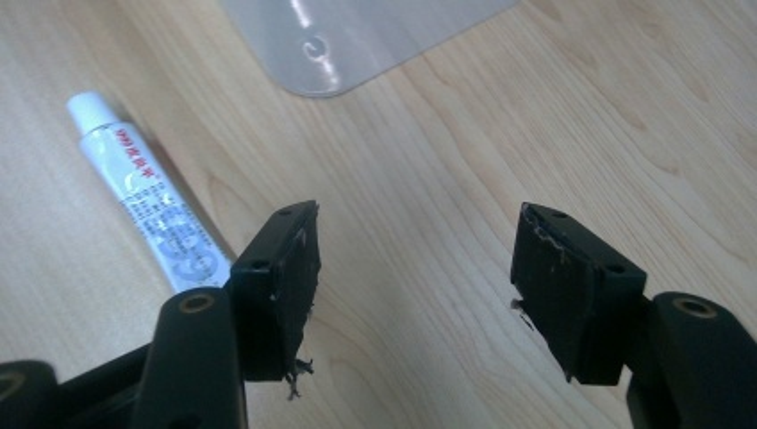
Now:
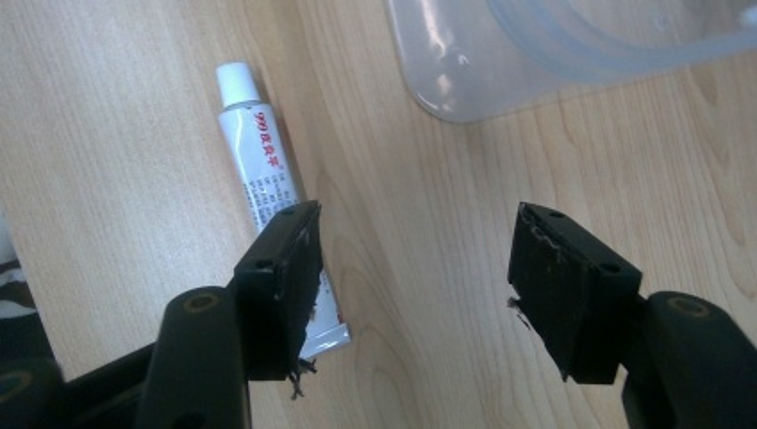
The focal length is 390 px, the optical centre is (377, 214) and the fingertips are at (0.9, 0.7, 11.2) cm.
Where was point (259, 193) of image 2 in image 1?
[140, 206]
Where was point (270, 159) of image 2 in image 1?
[144, 172]
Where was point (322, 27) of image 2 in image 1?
[173, 51]
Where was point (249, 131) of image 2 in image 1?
[112, 149]
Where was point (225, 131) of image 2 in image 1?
[89, 155]
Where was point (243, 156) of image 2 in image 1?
[113, 174]
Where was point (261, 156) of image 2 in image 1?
[132, 170]
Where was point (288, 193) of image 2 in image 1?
[172, 200]
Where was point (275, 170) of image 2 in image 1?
[152, 181]
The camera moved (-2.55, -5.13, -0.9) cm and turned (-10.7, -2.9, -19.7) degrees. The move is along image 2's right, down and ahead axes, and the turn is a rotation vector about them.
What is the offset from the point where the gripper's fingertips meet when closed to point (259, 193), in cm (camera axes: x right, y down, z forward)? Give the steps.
In image 1: (140, 206)
Lens distortion: small
With the camera's turn undone = (140, 206) rotated by (10.7, 2.9, 19.7) degrees = (186, 57)
Parallax in y = 57 - 193 = -136 px
Pixels from centre = 57 - 214 = -157 px
Depth = (focal length × move down - pixels from centre × move ahead) / parallax = (390 × (-5.13) - (-157) × (-0.9)) / (-136) = (-2000.7 - 141.3) / (-136) = -2142 / (-136) = 15.8 cm
Right of the camera = (x - centre x) × depth / focal length = (259 - 377) × 15.8 / 390 = -4.8 cm
Down from the camera = (y - centre y) × depth / focal length = (193 - 214) × 15.8 / 390 = -0.9 cm
Offset = (right, down, depth) - fingertips = (-4.8, -0.9, 15.8) - (0.9, 0.7, 11.2) = (-5.7, -1.6, 4.6) cm
Between the fingers? no
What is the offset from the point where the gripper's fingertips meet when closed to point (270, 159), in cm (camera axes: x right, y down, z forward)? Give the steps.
In image 1: (144, 172)
Lens distortion: small
With the camera's turn undone = (144, 172) rotated by (10.7, 2.9, 19.7) degrees = (198, 23)
Parallax in y = 23 - 159 = -136 px
Pixels from centre = 23 - 214 = -191 px
Depth = (focal length × move down - pixels from centre × move ahead) / parallax = (390 × (-5.13) - (-191) × (-0.9)) / (-136) = (-2000.7 - 171.9) / (-136) = -2172.6 / (-136) = 16.0 cm
Right of the camera = (x - centre x) × depth / focal length = (270 - 377) × 16.0 / 390 = -4.4 cm
Down from the camera = (y - centre y) × depth / focal length = (159 - 214) × 16.0 / 390 = -2.3 cm
Offset = (right, down, depth) - fingertips = (-4.4, -2.3, 16.0) - (0.9, 0.7, 11.2) = (-5.3, -3.0, 4.8) cm
Between the fingers? no
